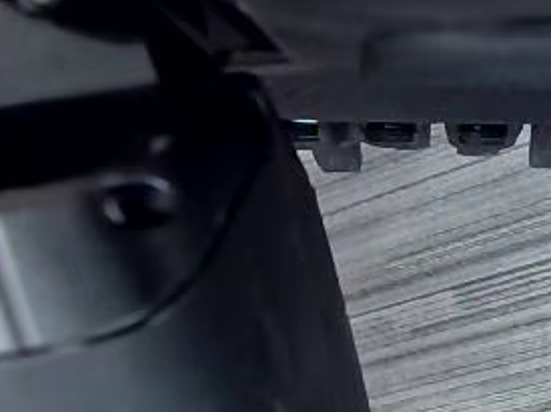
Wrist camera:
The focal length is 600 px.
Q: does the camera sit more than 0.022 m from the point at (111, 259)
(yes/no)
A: yes
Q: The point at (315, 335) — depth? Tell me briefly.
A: About 0.064 m.
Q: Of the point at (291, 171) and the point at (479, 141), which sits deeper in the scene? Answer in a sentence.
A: The point at (479, 141) is further away.
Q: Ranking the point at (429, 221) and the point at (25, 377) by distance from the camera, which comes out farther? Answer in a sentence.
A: The point at (429, 221) lies farther out.
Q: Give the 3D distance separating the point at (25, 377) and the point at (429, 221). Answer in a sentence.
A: It's about 0.620 m.
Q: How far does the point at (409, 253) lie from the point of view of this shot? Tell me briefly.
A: About 0.656 m from the camera.
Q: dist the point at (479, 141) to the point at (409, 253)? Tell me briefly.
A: Somewhere around 0.565 m.
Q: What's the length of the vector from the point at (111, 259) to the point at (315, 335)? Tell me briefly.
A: approx 0.024 m
